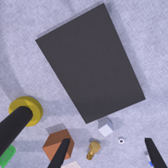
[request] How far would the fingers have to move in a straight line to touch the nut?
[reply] 35.2 cm
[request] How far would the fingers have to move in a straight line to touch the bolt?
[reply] 33.6 cm
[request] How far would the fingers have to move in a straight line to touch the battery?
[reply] 40.3 cm
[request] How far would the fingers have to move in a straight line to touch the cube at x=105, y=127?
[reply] 28.4 cm
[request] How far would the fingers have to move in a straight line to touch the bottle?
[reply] 43.3 cm
